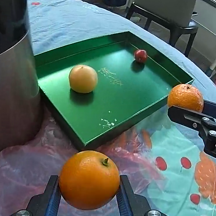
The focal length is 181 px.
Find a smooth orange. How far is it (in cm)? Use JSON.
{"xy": [90, 180], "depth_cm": 9.7}
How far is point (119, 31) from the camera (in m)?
0.464
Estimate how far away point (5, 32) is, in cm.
12.6
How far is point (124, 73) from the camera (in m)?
0.358
